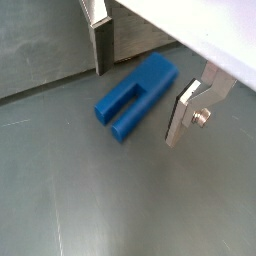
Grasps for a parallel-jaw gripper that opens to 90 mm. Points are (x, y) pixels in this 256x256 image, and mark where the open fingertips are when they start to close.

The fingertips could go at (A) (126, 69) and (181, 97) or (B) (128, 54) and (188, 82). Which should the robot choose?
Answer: A

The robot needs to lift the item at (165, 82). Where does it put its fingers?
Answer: [[121, 79], [160, 114]]

